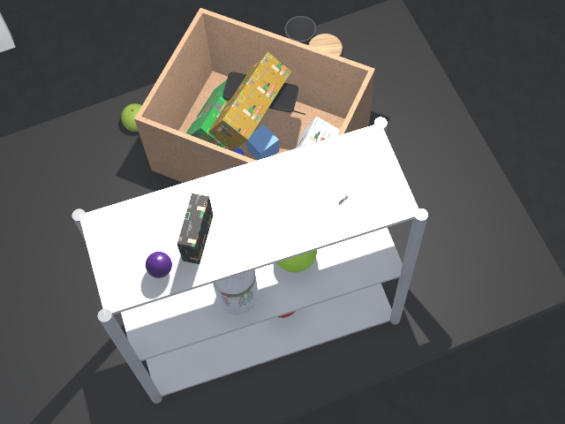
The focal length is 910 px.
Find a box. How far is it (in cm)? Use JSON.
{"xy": [250, 102], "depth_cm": 184.6}
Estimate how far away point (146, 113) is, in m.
1.860
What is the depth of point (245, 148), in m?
2.047
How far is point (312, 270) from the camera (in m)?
1.645
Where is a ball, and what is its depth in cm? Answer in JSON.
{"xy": [158, 264], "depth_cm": 134.9}
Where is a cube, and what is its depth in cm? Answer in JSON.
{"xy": [262, 143], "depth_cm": 199.2}
